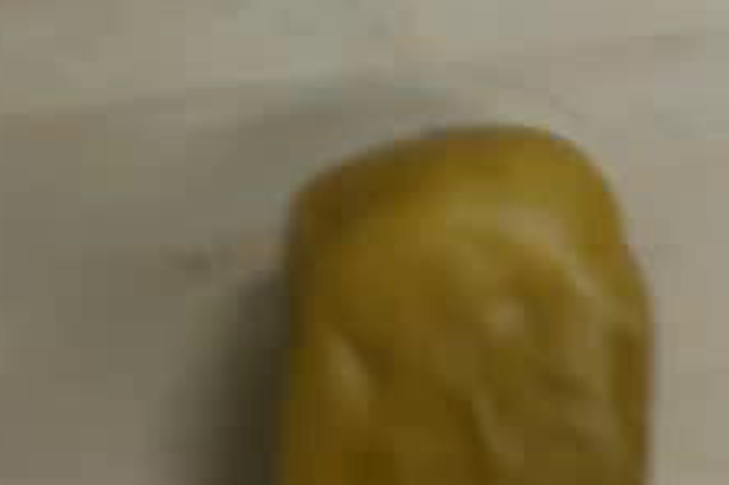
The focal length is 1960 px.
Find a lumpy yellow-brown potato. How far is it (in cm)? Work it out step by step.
Position in the image: (467, 437)
Edge pixels: (272, 459), (650, 450)
Apparent size = sqrt((650 - 272)**2 + (459 - 450)**2) = 378 px
Actual size ~ 5.2 cm
Distance from the camera = focal length * actual size / apparent size = 1960 * 5.2 / 378 = 27.0 cm
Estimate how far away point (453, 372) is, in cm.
27.1
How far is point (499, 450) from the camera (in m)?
0.270
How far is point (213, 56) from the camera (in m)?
0.334
